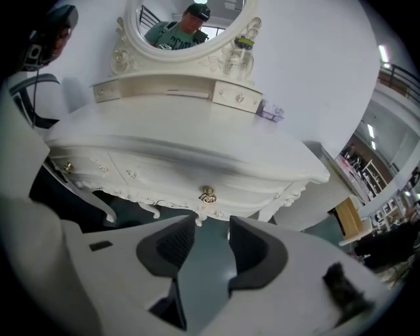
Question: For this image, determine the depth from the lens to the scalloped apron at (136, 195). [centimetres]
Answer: I'd say 22.7 cm.

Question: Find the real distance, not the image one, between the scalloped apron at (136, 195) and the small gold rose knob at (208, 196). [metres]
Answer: 0.209 m

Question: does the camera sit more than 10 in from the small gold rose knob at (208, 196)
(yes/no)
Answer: No.

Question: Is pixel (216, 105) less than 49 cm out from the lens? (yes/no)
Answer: Yes.

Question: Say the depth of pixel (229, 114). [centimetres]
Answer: 24.9 cm or so.

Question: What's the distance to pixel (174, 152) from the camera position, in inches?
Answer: Depth: 4.4 in.

